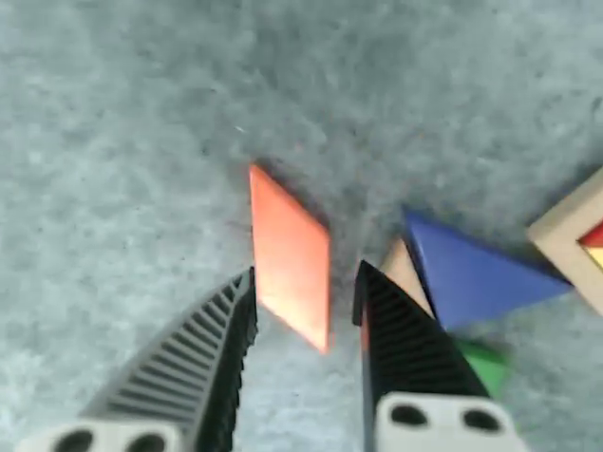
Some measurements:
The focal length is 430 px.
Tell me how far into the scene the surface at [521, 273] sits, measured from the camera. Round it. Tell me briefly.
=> Along the camera's viewing axis, the surface at [521, 273] is 16 cm out.
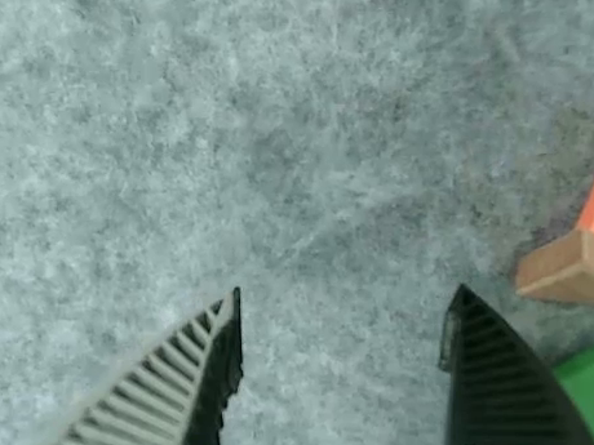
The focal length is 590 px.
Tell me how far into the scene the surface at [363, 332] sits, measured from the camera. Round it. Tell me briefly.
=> Along the camera's viewing axis, the surface at [363, 332] is 14 cm out.
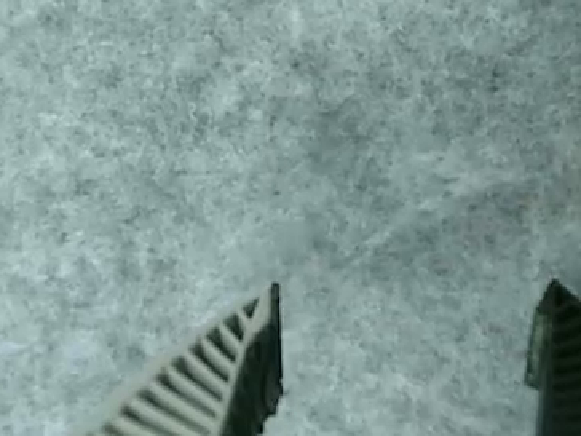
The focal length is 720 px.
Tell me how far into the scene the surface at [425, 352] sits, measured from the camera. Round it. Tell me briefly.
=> Along the camera's viewing axis, the surface at [425, 352] is 14 cm out.
